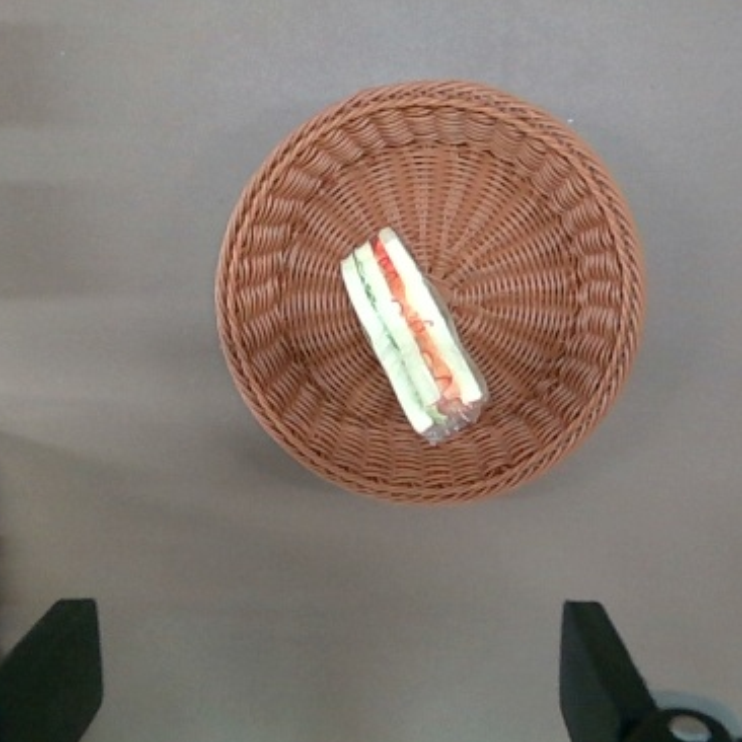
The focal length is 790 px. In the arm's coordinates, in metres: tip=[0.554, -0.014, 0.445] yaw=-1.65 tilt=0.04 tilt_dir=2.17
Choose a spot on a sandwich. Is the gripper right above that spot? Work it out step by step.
Sandwich: at (414, 333)
Spot straight below the gripper: (390, 337)
Error right in the image ≈ 0.016 m
Error up in the image ≈ 0.003 m
Image right, in the arm's axes = (cos(yaw), sin(yaw)) = (cos(-1.65), sin(-1.65)) = (-0.079, -0.997)
Image up, in the arm's axes = (-sin(yaw), cos(yaw)) = (0.997, -0.079)
Move = error right · image right + error up · image up = 0.016 · (-0.079, -0.997) + 0.003 · (0.997, -0.079) = (0.002, -0.016) m
Target = tip + move = (0.554, -0.014) + (0.002, -0.016) = (0.556, -0.030) m
Length of the move = √(0.002² + (-0.016)²) = 0.016 m
Lined up (within 0.02 m)? 0.016 < 0.02, so yes
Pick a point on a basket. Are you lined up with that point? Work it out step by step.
Basket: at (552, 207)
Spot straight below the gripper: (390, 337)
Error right in the image ≈ 0.114 m
Error up in the image ≈ 0.081 m
Image right, in the arm's axes = (cos(yaw), sin(yaw)) = (cos(-1.65), sin(-1.65)) = (-0.079, -0.997)
Image up, in the arm's axes = (-sin(yaw), cos(yaw)) = (0.997, -0.079)
Move = error right · image right + error up · image up = 0.114 · (-0.079, -0.997) + 0.081 · (0.997, -0.079) = (0.072, -0.120) m
Target = tip + move = (0.554, -0.014) + (0.072, -0.120) = (0.626, -0.134) m
Length of the move = √(0.072² + (-0.120)²) = 0.140 m
Lined up (within 0.02 m)? 0.140 ≥ 0.02, so no
